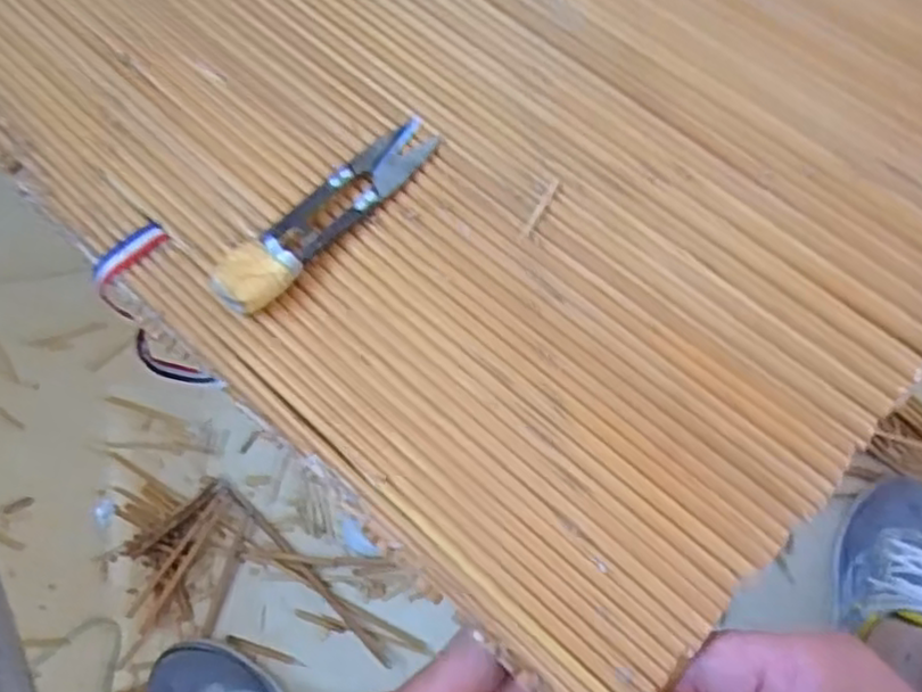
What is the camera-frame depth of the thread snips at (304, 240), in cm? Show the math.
Opposite edges: (224, 305), (436, 136)
Real span across the view ≈ 10.1 cm
Apparent span = sqrt((436 - 224)^2 + (305 - 136)^2) = 271 px
Focal length ≈ 790 px
Depth = focal length * real span / apparent span = 790 * 10.1 / 271 = 29.4 cm
